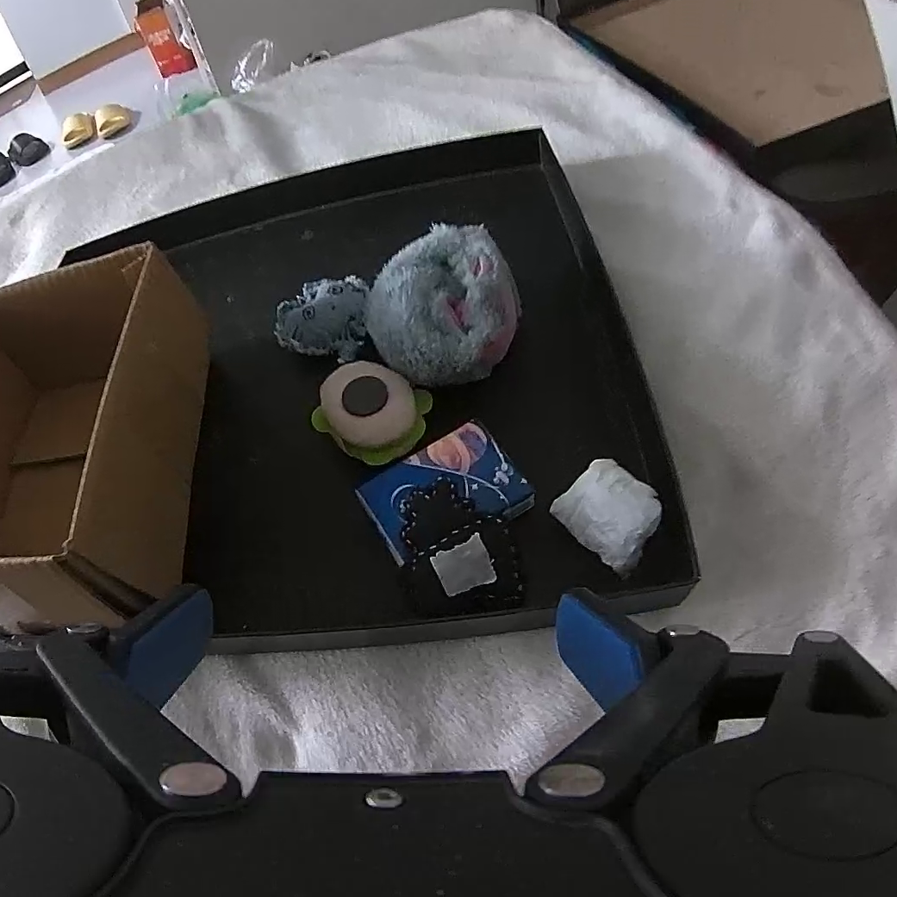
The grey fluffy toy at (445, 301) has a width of 7.7 centimeters.
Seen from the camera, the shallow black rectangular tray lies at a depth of 30.7 centimeters.
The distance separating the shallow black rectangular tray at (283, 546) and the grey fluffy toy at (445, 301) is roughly 14.2 centimeters.
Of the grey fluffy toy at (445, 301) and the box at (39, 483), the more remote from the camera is the box.
